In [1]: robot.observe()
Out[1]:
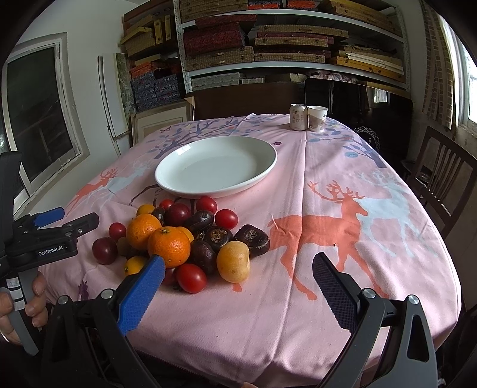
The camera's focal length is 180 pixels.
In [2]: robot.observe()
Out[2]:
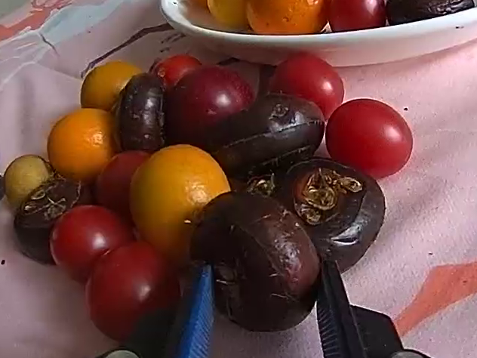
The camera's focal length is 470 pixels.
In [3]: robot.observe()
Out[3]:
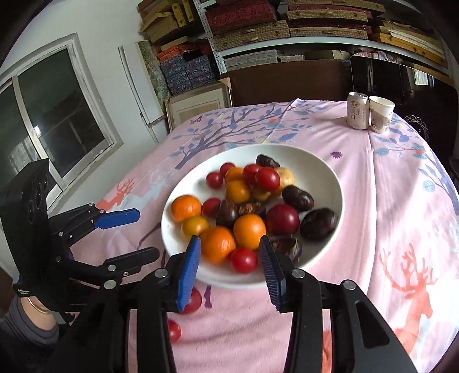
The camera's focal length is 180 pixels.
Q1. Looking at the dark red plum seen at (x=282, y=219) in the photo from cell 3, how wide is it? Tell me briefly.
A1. 4.0 centimetres

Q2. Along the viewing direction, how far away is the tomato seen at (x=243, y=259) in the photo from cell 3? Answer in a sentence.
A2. The depth is 16.7 centimetres.

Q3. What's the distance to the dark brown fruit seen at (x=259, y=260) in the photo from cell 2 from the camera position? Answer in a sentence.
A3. The dark brown fruit seen at (x=259, y=260) in the photo from cell 2 sits about 11.1 centimetres away.

